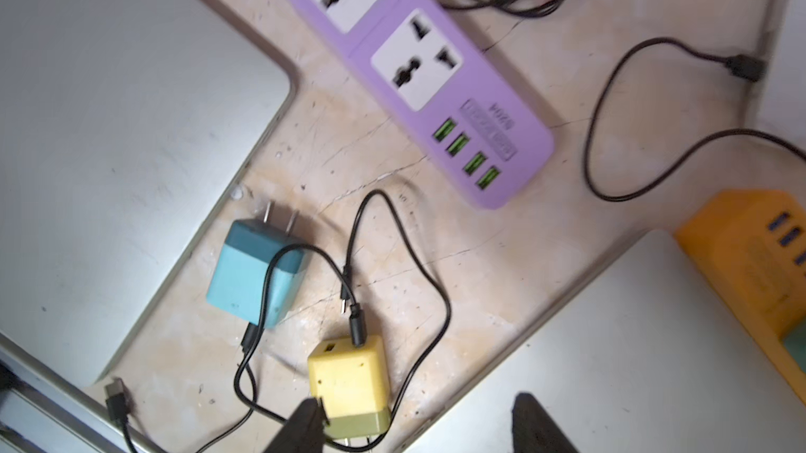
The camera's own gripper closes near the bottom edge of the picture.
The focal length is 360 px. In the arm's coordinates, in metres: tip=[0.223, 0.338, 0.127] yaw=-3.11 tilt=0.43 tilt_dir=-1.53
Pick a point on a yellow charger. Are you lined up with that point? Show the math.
Yellow charger: pixel (347, 381)
Where the gripper would land: (416, 311)
Gap right in the picture ≈ -0.037 m
Gap up in the picture ≈ -0.030 m
Picture right, in the arm's axes = (cos(yaw), sin(yaw)) = (cos(-3.11), sin(-3.11)) = (-1.000, -0.032)
Picture up, in the arm's axes = (-sin(yaw), cos(yaw)) = (0.032, -1.000)
Move = gap right * picture right + gap up * picture up = -0.037 * (-1.000, -0.032) + (-0.030) * (0.032, -1.000) = (0.036, 0.031) m
New position = tip + move = (0.223, 0.338) + (0.036, 0.031) = (0.259, 0.369) m
Length of the move = sqrt(0.036^2 + 0.031^2) = 0.048 m
Lined up (within 0.02 m)? 0.048 >= 0.02, so no
